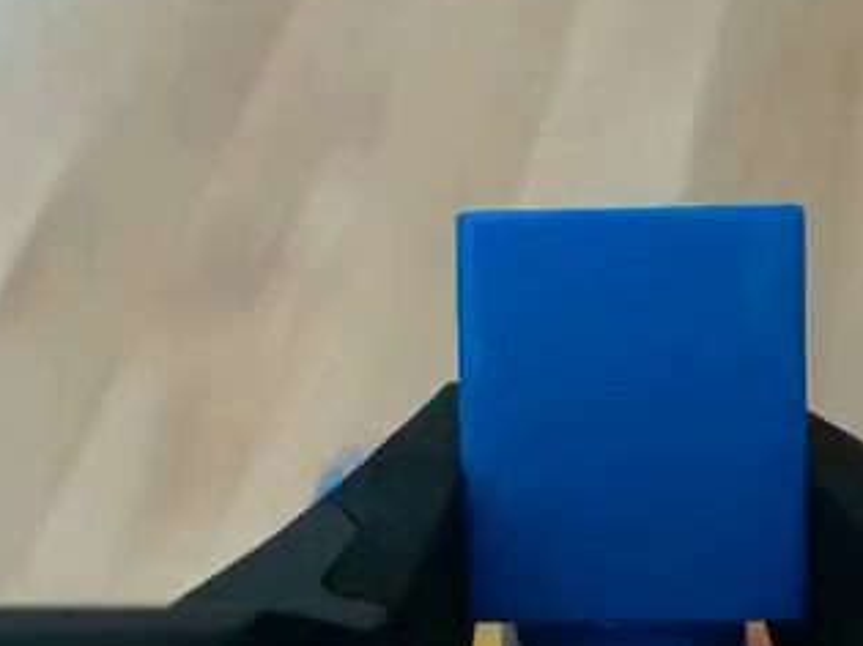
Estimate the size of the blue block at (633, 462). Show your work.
Physical size ≈ 3.8 cm
Opposite edges: (630, 211), (636, 619)
Size in the image = √((636 − 630)² + (619 − 211)²) = 408 px
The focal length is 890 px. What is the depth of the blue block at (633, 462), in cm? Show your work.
Distance from the camera = focal length × physical size / size in the image = 890 × 3.8 / 408 = 8.3 cm
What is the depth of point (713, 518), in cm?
8.1
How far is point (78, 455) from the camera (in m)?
0.232
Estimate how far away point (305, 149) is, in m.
0.274
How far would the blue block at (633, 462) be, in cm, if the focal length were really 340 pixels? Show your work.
Distance from the camera = focal length × physical size / size in the image = 340 × 3.8 / 408 = 3.2 cm
